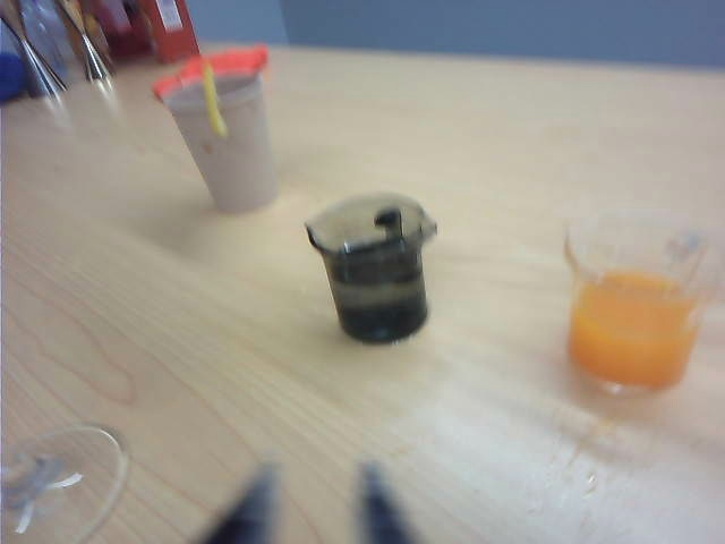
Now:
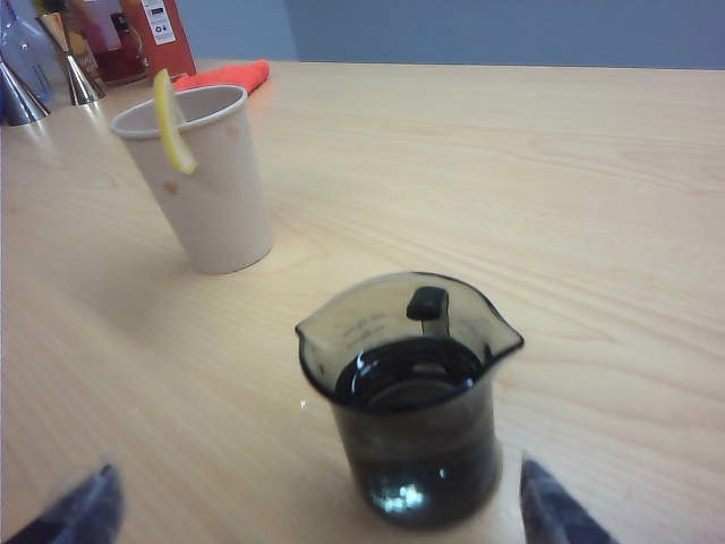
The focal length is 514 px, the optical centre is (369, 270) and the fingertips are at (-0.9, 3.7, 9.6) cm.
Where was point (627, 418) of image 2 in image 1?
[512, 289]
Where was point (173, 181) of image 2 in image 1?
[209, 144]
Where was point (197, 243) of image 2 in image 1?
[225, 189]
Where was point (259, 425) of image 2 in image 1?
[276, 300]
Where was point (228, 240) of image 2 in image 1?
[248, 188]
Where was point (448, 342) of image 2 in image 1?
[400, 239]
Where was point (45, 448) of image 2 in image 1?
[128, 317]
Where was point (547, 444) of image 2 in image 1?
[460, 304]
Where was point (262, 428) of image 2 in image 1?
[278, 302]
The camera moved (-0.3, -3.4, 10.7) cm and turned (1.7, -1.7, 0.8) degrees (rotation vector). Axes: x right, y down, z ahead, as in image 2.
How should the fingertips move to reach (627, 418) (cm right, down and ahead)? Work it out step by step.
In image 1: (512, 289)
Lens distortion: small
Corrected for the turn = (512, 289) rotated by (-1.7, 1.7, -0.8) degrees = (529, 302)
Parallax in y = 302 − 418 = -116 px
Pixels from centre = 302 − 270 = 32 px
Depth = (focal length × move down − pixels from centre × move ahead) / parallax = (514 × (-3.4) − 32 × 10.7) / (-116) = (-1747.6 − 342.4) / (-116) = -2090 / (-116) = 18.0 cm
Right of the camera = (x − centre x) × depth / focal length = (627 − 369) × 18.0 / 514 = 9.0 cm
Down from the camera = (y − centre y) × depth / focal length = (418 − 270) × 18.0 / 514 = 5.2 cm
Offset = (right, down, depth) − fingertips = (9.0, 5.2, 18.0) − (-0.9, 3.7, 9.6) = (9.9, 1.5, 8.4) cm
Would closing now pinch that exact spot? no
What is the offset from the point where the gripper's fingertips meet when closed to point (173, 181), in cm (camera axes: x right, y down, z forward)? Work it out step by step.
In image 1: (209, 144)
Lens distortion: small
Corrected for the turn = (209, 144) rotated by (-1.7, 1.7, -0.8) degrees = (225, 163)
Parallax in x = 225 − 173 = 52 px
Pixels from centre = 225 − 369 = -144 px
Depth = (focal length × move right − pixels from centre × move ahead) / parallax = (514 × (-0.3) − (-144) × 10.7) / 52 = (-154.2 − (-1540.8)) / 52 = 1386.6 / 52 = 26.7 cm
Right of the camera = (x − centre x) × depth / focal length = (173 − 369) × 26.7 / 514 = -10.2 cm
Down from the camera = (y − centre y) × depth / focal length = (181 − 270) × 26.7 / 514 = -4.6 cm
Offset = (right, down, depth) − fingertips = (-10.2, -4.6, 26.7) − (-0.9, 3.7, 9.6) = (-9.3, -8.3, 17.1) cm
Would closing now pinch that exact spot? no
